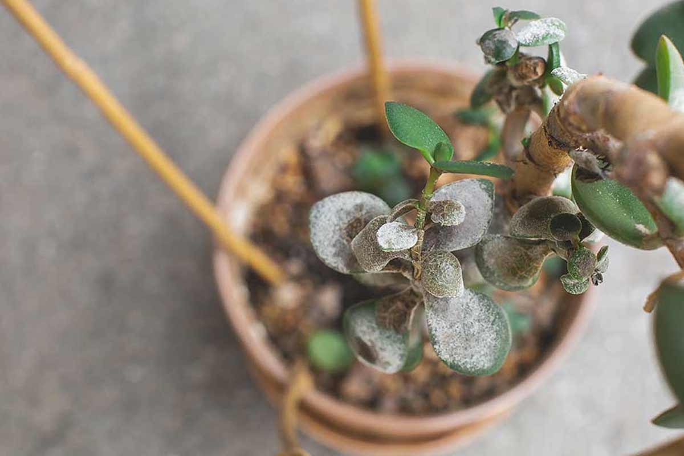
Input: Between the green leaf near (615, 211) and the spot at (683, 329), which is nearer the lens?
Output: the spot at (683, 329)
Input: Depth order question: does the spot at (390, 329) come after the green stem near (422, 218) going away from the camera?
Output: yes
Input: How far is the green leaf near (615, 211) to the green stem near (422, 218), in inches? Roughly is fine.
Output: 2 inches
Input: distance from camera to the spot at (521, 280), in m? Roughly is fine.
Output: 0.31 metres
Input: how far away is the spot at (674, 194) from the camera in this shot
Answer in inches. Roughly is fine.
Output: 9 inches
